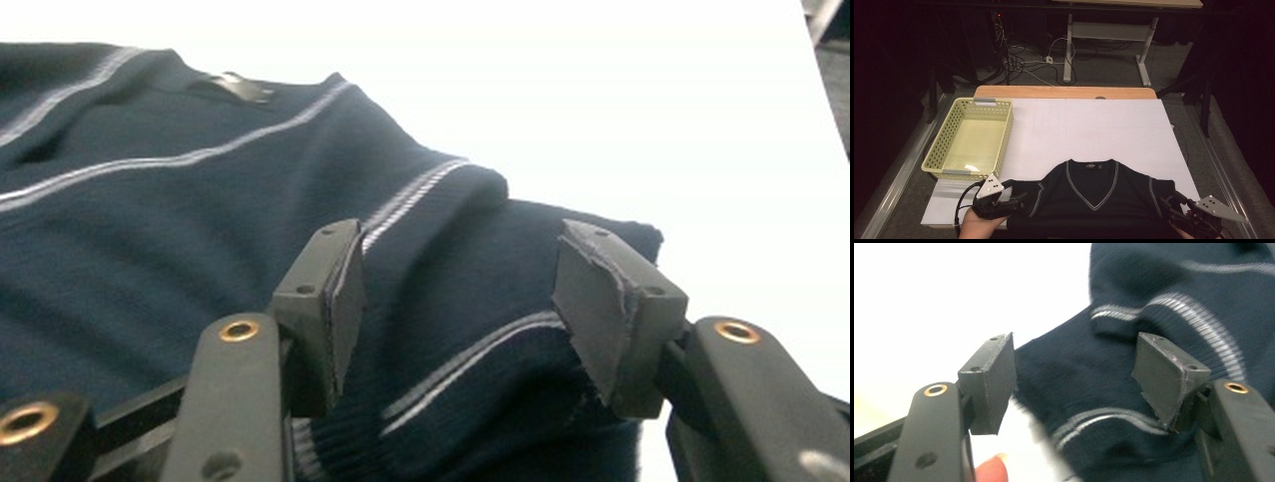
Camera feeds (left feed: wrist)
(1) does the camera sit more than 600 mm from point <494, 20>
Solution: no
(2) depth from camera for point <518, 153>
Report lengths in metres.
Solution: 0.217
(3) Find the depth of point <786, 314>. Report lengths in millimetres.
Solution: 147
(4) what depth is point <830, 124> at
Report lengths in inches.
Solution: 8.6
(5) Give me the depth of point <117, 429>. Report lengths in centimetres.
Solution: 6.3
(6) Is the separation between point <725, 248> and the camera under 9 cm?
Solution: no
